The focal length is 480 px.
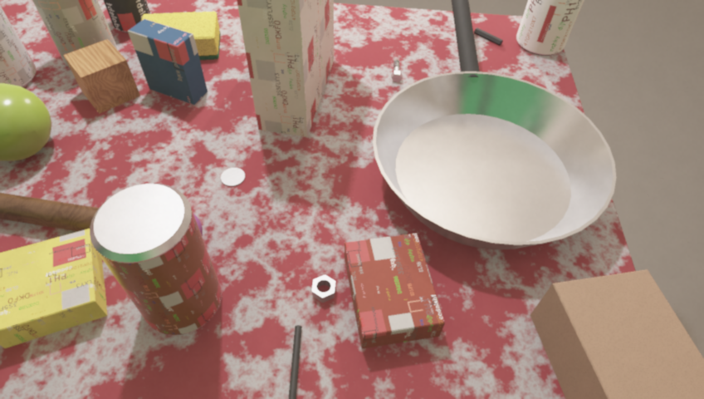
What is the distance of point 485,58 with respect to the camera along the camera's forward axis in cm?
65.5

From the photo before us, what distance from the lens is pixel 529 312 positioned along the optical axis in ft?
1.388

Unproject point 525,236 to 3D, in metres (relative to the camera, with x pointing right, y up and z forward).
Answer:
(0.168, -0.036, 0.468)

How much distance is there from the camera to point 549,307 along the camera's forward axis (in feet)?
1.267

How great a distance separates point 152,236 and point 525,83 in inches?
17.10

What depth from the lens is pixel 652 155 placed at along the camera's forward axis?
55.92 inches

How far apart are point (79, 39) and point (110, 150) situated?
6.19 inches

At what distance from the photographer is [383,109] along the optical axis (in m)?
0.517

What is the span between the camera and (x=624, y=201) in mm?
1308

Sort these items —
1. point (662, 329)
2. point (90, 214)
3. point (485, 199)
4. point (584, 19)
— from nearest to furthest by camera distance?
point (662, 329), point (90, 214), point (485, 199), point (584, 19)

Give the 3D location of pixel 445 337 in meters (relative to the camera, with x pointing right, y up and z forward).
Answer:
(0.078, -0.115, 0.407)

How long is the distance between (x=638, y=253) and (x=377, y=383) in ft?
3.530

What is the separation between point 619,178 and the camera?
1.361 meters

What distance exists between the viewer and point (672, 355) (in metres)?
0.343

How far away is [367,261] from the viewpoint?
0.419 meters

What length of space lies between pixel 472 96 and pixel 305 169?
0.218 meters

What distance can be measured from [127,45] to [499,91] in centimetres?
48.9

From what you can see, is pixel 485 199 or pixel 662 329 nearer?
pixel 662 329

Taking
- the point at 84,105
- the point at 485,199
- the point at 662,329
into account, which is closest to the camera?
the point at 662,329

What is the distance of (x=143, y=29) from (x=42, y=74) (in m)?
0.177

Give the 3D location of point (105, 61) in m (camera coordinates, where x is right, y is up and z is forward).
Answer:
(-0.278, 0.156, 0.545)

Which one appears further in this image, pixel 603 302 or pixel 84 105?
pixel 84 105
